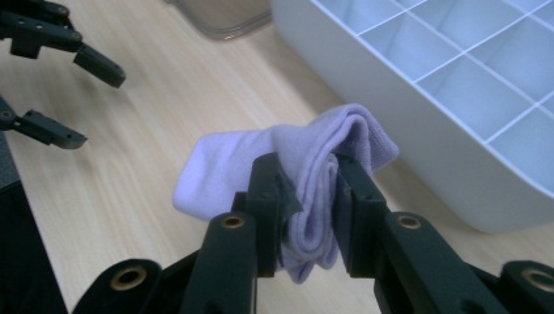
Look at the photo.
distance camera point 275,181
=> 8.2 cm
distance camera point 30,101
=> 27.3 cm
distance camera point 119,234
=> 21.7 cm
